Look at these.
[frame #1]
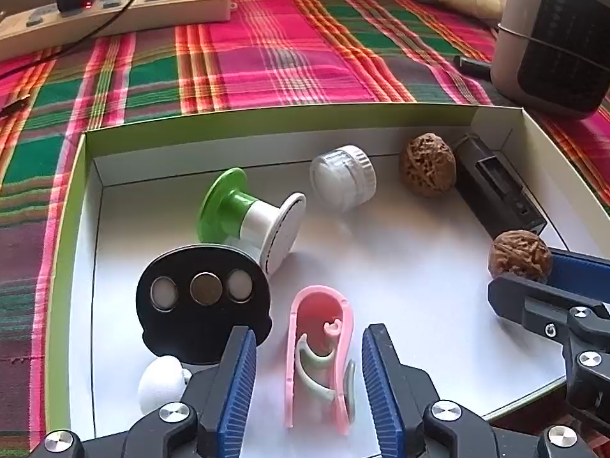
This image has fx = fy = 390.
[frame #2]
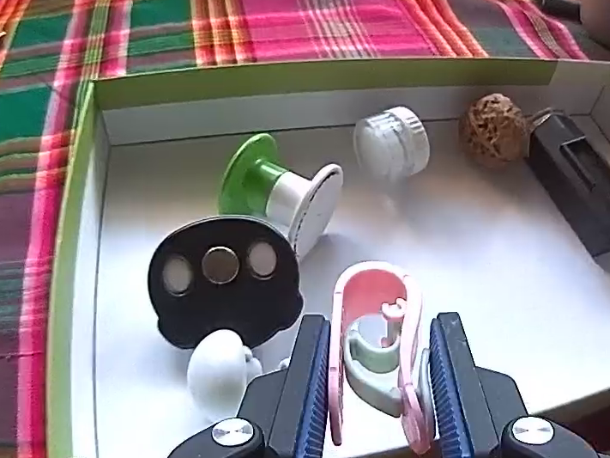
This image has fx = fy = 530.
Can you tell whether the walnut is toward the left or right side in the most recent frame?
Right
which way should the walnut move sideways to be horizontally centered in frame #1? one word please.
Left
